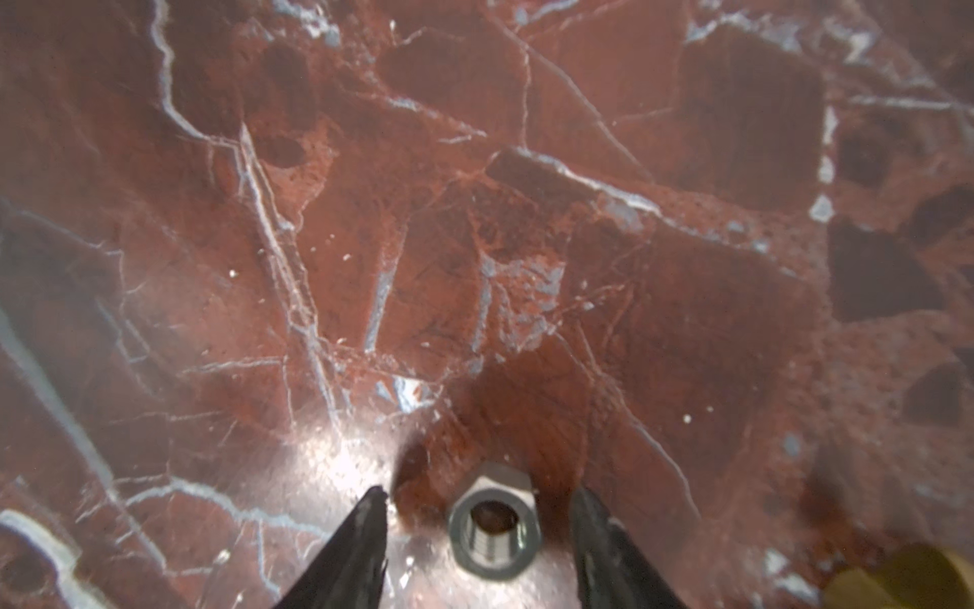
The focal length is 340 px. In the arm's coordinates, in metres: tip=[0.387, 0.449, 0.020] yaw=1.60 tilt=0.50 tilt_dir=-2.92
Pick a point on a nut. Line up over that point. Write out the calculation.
Nut: pixel (492, 527)
Where the gripper would land: (480, 501)
Offset right in the picture ≈ 0.004 m
Offset up in the picture ≈ -0.009 m
Picture right, in the arm's axes = (cos(yaw), sin(yaw)) = (cos(1.60), sin(1.60)) = (-0.029, 1.000)
Picture up, in the arm's axes = (-sin(yaw), cos(yaw)) = (-1.000, -0.029)
Move = offset right * picture right + offset up * picture up = 0.004 * (-0.029, 1.000) + (-0.009) * (-1.000, -0.029) = (0.009, 0.004) m
Target = tip + move = (0.387, 0.449) + (0.009, 0.004) = (0.396, 0.453) m
Distance to move = sqrt(0.009^2 + 0.004^2) = 0.010 m
Lined up already (within 0.02 m)? 0.010 < 0.02, so yes
